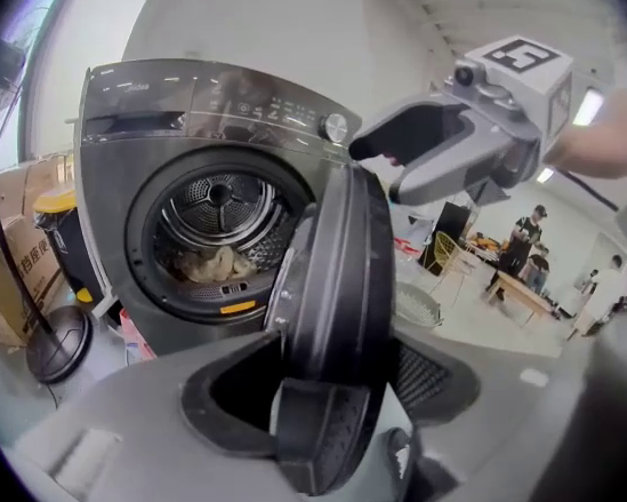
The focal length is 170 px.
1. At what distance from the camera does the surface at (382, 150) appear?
~136 millimeters.
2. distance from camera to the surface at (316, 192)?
~404 millimeters.
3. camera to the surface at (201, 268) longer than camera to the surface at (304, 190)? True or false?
True.
